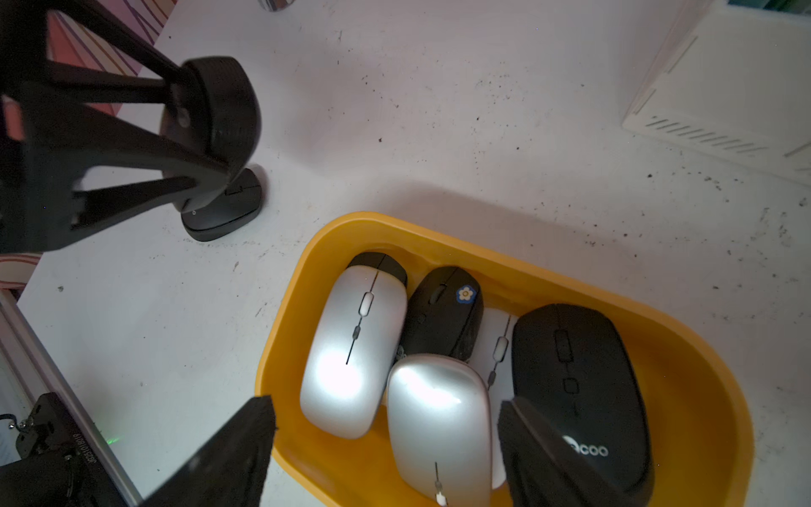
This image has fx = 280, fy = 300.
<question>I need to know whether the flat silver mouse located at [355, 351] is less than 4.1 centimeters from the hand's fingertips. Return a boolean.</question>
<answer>False</answer>
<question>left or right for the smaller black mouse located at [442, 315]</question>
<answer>right</answer>
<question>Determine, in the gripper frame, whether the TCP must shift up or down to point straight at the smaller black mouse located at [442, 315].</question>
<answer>down</answer>
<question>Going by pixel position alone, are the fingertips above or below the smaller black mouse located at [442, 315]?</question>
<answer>Below</answer>
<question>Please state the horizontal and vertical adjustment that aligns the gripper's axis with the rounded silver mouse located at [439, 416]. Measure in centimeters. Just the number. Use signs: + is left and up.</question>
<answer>-2.5, -5.9</answer>
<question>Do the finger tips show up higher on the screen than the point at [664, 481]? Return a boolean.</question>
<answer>True</answer>
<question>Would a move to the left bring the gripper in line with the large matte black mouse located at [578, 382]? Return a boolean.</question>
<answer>False</answer>
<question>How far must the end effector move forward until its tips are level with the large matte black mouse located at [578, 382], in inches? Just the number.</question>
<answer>1.7</answer>
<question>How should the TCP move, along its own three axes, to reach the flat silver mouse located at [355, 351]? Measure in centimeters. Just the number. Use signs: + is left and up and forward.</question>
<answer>2.6, -5.0, 7.8</answer>
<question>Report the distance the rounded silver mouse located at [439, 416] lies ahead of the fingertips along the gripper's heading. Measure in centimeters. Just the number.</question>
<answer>4.1</answer>
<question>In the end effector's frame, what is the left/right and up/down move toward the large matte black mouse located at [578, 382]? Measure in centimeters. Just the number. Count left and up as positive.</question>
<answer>-9.7, -3.5</answer>
